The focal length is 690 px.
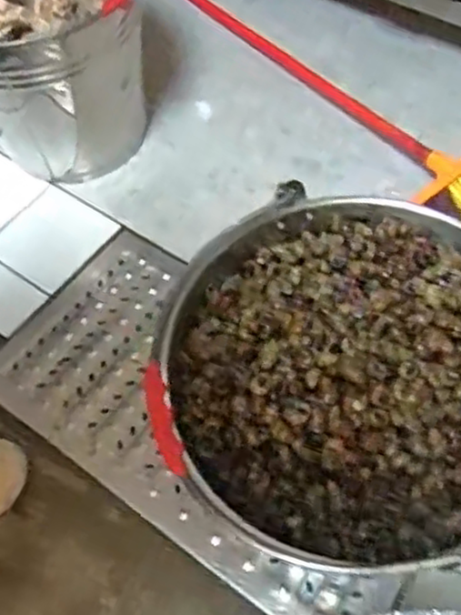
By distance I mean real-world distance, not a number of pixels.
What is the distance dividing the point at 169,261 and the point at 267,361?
1.445 ft

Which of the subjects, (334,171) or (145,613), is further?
(334,171)

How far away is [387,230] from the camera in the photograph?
0.644 meters

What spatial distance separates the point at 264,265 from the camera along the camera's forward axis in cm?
64.5

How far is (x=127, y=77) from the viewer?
0.979m

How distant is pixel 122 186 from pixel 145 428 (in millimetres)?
395

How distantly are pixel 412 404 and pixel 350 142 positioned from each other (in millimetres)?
607

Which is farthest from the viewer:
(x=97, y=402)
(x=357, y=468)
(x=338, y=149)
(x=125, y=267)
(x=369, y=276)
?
(x=338, y=149)

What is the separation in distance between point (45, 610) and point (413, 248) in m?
0.536

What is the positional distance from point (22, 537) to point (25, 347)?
0.240 metres

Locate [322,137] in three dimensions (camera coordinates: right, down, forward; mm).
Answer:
(150, -276, 1088)

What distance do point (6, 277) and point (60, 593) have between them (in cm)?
43.1

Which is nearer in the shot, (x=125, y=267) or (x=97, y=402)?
(x=97, y=402)

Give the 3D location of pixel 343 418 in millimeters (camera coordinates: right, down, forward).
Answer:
(91, 88, 555)

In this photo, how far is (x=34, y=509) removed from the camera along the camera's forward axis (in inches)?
32.30

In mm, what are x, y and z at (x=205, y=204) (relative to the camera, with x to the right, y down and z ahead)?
(-37, -152, 1000)

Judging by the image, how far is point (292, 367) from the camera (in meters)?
0.564

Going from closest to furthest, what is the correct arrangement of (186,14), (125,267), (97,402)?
(97,402)
(125,267)
(186,14)

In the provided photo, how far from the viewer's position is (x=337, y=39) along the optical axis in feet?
3.845

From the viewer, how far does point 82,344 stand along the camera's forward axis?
0.929m

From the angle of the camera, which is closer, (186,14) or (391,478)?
(391,478)

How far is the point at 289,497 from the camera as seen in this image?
0.557 metres

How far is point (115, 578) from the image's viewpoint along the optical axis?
2.564ft
